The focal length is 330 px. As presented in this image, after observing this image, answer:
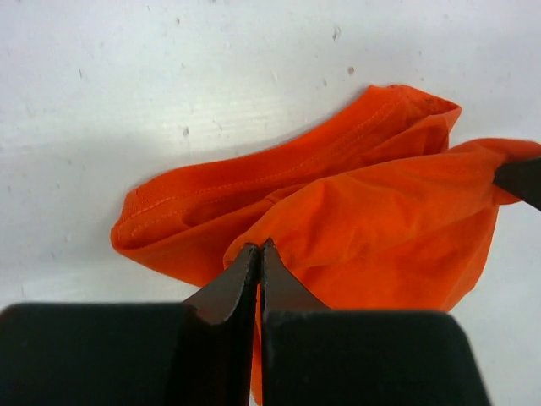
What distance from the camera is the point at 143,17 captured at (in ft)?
0.599

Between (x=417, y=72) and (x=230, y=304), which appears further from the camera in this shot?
(x=417, y=72)

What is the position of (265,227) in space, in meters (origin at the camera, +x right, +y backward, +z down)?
(-0.005, -0.166, 0.011)

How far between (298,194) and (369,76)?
12.6 centimetres

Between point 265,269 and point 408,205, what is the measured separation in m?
0.112

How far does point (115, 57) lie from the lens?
18.0 cm

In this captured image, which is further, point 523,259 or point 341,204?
point 523,259

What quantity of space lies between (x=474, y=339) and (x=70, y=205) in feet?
1.272

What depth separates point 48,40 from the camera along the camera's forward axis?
0.167 m

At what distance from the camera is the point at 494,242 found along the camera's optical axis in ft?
1.096

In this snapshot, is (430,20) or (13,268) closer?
(13,268)

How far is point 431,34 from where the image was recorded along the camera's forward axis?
0.870 feet

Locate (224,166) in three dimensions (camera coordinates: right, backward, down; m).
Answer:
(-0.032, -0.204, -0.024)

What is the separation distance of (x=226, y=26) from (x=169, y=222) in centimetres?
12.4

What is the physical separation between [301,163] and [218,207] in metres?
0.062

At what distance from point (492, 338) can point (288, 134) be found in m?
0.325

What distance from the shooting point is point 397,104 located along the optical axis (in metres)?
0.239

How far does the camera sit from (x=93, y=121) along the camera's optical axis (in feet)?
0.590

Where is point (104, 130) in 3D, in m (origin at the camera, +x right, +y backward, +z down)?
(-0.096, -0.183, -0.042)

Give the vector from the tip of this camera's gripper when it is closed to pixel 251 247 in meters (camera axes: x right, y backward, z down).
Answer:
(-0.002, 0.016, -0.008)

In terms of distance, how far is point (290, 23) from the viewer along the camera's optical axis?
0.217 m

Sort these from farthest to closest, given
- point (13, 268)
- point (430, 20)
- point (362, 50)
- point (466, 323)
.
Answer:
point (466, 323) → point (430, 20) → point (362, 50) → point (13, 268)

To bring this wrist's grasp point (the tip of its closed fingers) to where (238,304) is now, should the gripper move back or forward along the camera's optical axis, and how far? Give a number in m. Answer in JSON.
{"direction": "back", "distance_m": 0.070}

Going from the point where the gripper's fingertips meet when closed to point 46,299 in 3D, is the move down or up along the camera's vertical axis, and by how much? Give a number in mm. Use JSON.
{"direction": "down", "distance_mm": 28}

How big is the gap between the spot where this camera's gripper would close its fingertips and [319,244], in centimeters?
4.1

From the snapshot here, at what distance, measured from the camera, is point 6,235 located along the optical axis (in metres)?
0.171

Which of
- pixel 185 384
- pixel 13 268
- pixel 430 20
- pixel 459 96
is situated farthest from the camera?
pixel 459 96
